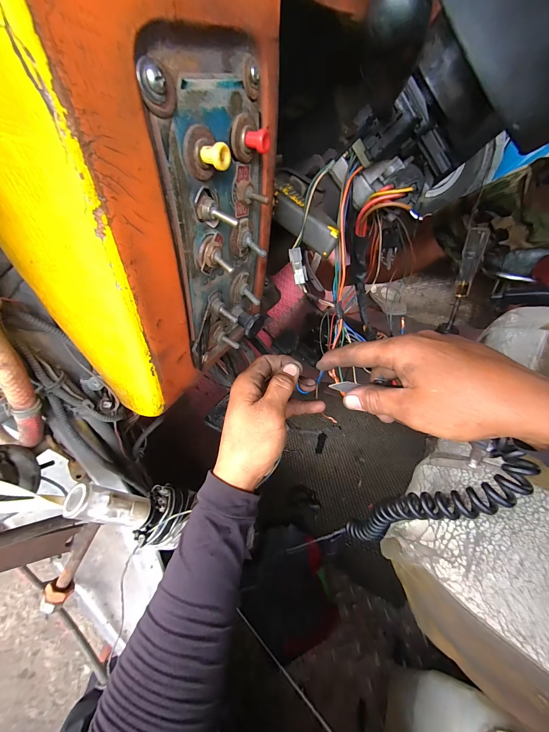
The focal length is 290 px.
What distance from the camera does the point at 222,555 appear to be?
0.812ft

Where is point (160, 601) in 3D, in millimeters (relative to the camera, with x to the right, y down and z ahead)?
(-95, 196, 237)

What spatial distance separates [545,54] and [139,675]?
1.562 ft

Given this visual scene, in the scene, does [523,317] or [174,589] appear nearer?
[174,589]

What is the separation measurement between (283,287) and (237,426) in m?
0.820

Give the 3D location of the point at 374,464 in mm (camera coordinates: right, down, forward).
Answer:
(223, 219, 637)

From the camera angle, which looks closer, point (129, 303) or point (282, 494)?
point (129, 303)

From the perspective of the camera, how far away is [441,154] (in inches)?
9.32

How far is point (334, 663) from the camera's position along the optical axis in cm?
41.6

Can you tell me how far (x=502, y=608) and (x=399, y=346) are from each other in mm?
200

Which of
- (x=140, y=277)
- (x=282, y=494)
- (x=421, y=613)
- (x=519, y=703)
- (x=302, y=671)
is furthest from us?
(x=282, y=494)

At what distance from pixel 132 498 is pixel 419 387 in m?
0.308

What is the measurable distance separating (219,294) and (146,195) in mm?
104

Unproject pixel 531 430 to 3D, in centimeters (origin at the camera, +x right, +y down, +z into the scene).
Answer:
(14.9, 3.8, 16.5)

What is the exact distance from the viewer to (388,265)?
0.516 meters

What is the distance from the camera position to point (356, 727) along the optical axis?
37.2 cm

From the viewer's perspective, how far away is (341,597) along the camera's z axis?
1.586 ft

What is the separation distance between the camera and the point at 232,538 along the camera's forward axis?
0.252 meters

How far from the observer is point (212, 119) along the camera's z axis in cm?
16.5

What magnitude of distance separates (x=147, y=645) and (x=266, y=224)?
359mm

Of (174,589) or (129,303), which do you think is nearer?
(129,303)

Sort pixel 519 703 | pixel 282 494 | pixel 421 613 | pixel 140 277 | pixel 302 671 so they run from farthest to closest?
pixel 282 494, pixel 302 671, pixel 421 613, pixel 519 703, pixel 140 277

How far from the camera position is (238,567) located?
257 mm
